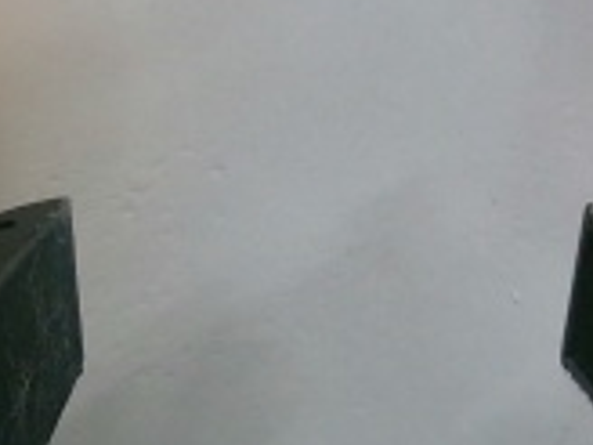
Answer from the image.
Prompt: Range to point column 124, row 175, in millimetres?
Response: Roughly 151 millimetres.

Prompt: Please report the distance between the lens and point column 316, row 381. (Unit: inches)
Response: Approximately 5.4 inches.

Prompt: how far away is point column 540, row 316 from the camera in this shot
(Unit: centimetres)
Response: The depth is 15.2 centimetres.

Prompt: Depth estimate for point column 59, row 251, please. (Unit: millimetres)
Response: I'd estimate 100 millimetres.

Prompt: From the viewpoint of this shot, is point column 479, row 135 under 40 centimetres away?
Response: yes

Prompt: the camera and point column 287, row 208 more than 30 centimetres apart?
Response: no

